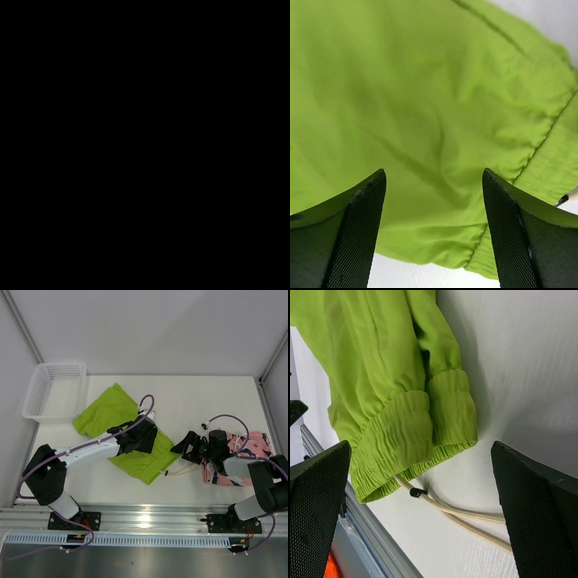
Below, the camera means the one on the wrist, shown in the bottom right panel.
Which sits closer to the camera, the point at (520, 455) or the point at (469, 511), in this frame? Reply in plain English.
The point at (520, 455), it seems.
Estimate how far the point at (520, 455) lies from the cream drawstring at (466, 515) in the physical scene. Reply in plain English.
Estimated: 9.5 cm.
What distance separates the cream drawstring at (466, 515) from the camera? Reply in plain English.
Approximately 18.8 cm.
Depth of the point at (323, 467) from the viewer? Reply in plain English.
Close to 10.0 cm.
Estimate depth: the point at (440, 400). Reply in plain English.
It's 15.4 cm away.
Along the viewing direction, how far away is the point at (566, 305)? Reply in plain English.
Looks like 11.1 cm.
